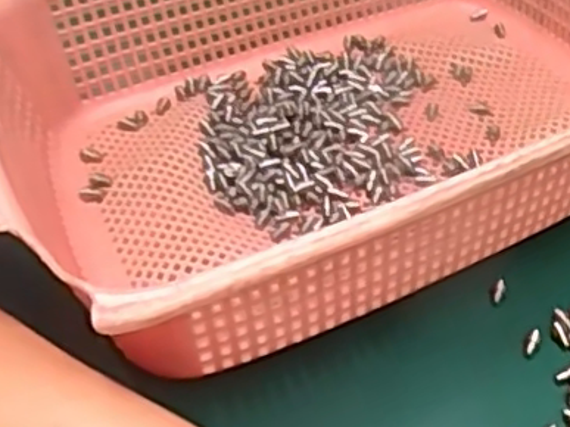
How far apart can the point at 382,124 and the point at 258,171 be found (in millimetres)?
65

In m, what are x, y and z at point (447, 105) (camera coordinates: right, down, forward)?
(0.081, -0.054, 0.405)

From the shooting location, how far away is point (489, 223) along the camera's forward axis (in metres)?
0.299

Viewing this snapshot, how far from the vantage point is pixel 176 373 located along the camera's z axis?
298 millimetres

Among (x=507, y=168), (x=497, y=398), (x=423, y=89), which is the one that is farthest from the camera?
(x=423, y=89)

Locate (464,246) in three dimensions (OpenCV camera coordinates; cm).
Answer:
(6.7, 1.3, 30.4)

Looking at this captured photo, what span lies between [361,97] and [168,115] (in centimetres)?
9.4

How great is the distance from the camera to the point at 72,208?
37.7 cm

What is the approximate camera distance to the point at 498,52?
0.428m

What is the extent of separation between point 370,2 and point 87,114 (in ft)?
0.515

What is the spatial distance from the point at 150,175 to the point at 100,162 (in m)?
0.025

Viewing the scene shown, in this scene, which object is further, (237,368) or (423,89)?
(423,89)

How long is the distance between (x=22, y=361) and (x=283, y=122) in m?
0.172

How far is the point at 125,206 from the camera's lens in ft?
1.229

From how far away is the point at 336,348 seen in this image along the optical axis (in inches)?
12.33

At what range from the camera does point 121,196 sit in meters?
0.377

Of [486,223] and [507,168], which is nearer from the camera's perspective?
[507,168]

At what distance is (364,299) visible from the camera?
29.9 centimetres

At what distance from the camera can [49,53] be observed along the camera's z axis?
40.3 centimetres

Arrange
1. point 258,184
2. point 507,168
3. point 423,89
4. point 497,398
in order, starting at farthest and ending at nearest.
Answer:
1. point 423,89
2. point 258,184
3. point 497,398
4. point 507,168

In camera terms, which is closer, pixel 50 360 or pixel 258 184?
pixel 50 360

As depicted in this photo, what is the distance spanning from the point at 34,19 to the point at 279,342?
194 millimetres

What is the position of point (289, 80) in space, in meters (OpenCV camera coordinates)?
(0.003, -0.068, 0.426)
